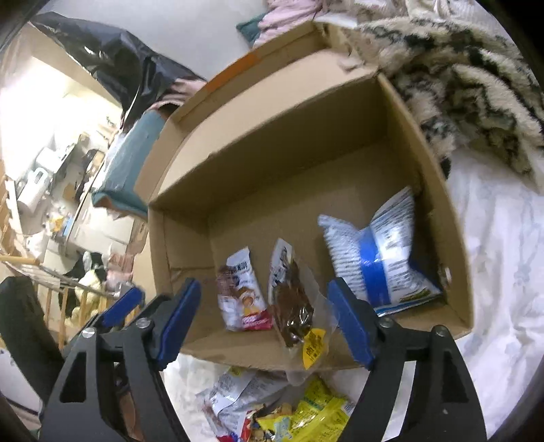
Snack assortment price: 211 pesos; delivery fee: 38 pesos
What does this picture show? A black gripper is held in front of a cardboard box with a few packages in it, with more wrappers and some fabric lying around.
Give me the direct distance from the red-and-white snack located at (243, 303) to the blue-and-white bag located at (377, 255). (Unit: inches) 6.7 in.
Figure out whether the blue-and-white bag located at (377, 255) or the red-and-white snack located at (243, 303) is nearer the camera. The blue-and-white bag.
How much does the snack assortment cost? The snack assortment costs 211 pesos.
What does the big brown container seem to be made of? Corrugated cardboard
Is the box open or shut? The box is open.
